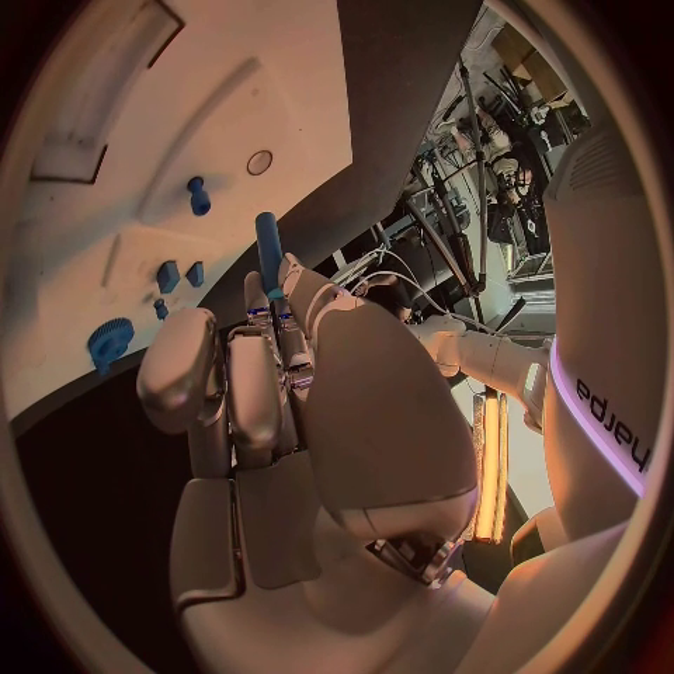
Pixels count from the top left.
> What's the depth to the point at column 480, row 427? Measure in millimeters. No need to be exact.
Somewhere near 491 millimeters.
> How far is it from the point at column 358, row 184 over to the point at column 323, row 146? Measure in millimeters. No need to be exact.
Estimated: 145 millimeters.
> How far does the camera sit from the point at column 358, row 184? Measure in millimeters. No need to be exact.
It's roughly 280 millimeters from the lens.
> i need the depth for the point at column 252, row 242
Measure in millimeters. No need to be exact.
Estimated at 241 millimeters.
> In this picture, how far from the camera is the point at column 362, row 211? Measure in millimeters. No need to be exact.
About 415 millimeters from the camera.
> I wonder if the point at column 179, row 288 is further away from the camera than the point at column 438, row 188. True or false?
False.
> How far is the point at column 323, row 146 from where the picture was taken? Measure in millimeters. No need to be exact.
Roughly 155 millimeters.
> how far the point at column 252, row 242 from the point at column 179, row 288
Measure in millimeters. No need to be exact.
Looks like 112 millimeters.
